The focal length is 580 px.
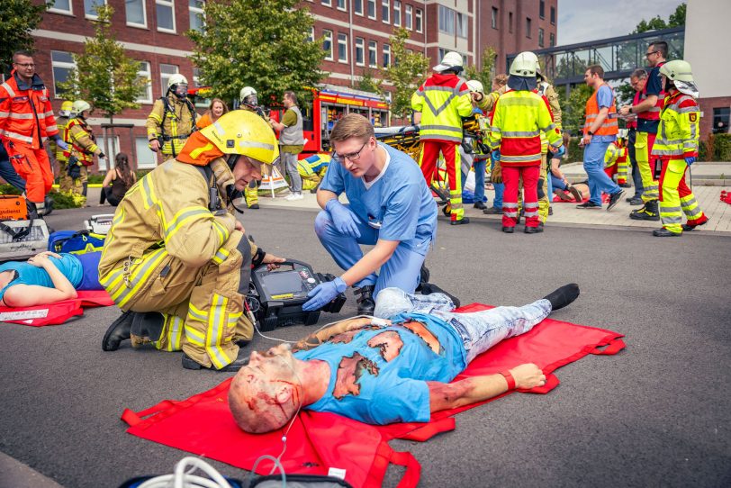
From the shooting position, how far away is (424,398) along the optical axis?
270 centimetres

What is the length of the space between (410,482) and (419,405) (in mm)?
443

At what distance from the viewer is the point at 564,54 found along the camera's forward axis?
40.4 m

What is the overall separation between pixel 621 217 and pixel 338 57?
33832 millimetres

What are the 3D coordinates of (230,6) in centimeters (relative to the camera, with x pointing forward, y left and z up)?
(2262, 529, 933)

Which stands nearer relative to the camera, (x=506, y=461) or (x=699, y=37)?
(x=506, y=461)

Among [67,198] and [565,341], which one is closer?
[565,341]

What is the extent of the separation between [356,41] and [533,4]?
2386 centimetres

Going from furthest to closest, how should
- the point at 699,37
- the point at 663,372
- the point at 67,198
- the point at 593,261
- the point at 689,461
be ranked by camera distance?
the point at 699,37, the point at 67,198, the point at 593,261, the point at 663,372, the point at 689,461

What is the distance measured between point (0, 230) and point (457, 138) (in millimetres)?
6032

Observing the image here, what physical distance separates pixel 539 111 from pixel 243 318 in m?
5.45

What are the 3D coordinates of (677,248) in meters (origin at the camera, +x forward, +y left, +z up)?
(6.80, -3.69, -0.06)

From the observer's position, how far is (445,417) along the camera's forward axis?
9.32ft

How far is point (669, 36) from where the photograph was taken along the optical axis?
116ft

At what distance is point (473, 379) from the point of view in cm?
292

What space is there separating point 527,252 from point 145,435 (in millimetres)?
5180

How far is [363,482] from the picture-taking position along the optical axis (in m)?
2.30

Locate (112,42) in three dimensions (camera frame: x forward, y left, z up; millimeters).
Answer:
(21906, 9618, 7664)

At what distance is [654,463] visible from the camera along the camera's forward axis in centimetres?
241

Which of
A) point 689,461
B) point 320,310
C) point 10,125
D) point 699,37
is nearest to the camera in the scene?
point 689,461

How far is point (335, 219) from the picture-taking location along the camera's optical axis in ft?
14.8

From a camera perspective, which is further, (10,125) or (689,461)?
(10,125)

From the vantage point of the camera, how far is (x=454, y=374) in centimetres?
322
